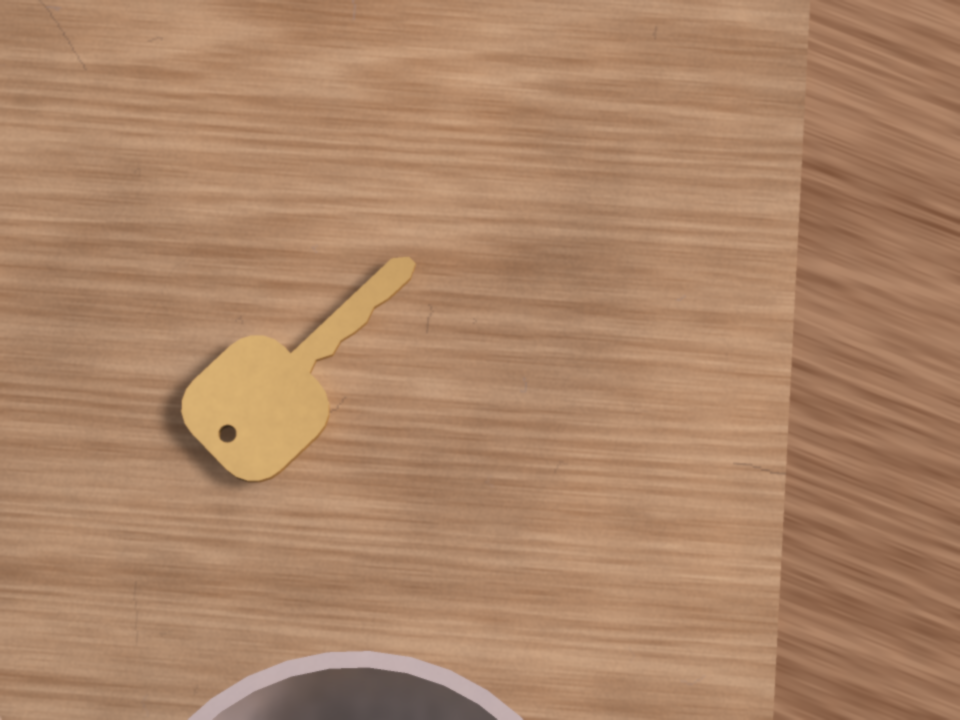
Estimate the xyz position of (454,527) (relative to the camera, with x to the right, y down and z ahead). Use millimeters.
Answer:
(-6, 36, 523)

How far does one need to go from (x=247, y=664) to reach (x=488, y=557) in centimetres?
5.7

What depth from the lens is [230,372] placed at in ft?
1.721

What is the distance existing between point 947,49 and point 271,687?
0.718ft

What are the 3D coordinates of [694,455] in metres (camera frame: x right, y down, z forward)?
(0.047, 0.021, 0.526)

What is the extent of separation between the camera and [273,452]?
1.711 feet

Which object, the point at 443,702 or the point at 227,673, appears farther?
the point at 227,673

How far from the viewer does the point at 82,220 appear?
0.534m

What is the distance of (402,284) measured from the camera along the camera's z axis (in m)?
0.529

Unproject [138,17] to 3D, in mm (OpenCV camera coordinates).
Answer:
(-77, -77, 543)

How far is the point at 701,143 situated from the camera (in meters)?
0.538

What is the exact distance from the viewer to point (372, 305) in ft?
1.732

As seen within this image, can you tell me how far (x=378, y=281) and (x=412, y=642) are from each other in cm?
7.9

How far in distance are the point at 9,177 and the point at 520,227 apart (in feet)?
0.376

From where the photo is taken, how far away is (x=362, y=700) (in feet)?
1.535

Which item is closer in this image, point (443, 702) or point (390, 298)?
point (443, 702)

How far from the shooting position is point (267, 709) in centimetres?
45.7

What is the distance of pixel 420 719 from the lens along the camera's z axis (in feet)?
1.560

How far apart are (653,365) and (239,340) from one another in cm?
9.1

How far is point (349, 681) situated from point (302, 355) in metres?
0.097
